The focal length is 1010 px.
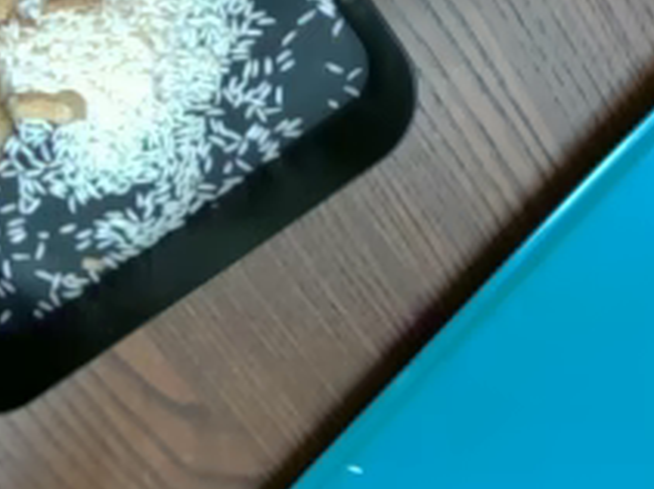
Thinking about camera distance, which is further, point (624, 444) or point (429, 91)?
point (624, 444)

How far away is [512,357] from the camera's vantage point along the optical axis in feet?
1.262

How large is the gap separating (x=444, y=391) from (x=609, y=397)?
0.212 ft

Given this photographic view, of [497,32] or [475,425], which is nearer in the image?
[497,32]

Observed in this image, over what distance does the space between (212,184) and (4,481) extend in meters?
0.142

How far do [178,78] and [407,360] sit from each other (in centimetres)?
13.7

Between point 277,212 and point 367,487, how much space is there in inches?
4.87

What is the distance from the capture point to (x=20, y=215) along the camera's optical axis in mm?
350

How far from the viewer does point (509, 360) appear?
0.385 metres

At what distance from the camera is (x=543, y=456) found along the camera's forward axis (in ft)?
1.320

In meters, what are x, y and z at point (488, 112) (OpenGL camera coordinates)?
(0.057, 0.046, -0.350)

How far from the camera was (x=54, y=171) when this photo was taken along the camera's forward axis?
34.3 cm

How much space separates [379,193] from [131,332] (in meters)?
0.099

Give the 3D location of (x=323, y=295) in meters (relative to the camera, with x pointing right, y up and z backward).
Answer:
(-0.001, -0.018, -0.372)

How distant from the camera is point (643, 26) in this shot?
0.342 metres

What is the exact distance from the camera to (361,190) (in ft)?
1.172

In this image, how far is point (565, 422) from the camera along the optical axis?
1.304 feet

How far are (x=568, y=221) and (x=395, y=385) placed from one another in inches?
3.48

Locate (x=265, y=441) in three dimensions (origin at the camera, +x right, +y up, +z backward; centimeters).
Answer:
(-2.3, -7.4, -39.3)

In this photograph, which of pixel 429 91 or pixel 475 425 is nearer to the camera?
pixel 429 91

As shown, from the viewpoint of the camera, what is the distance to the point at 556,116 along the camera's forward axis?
352 mm
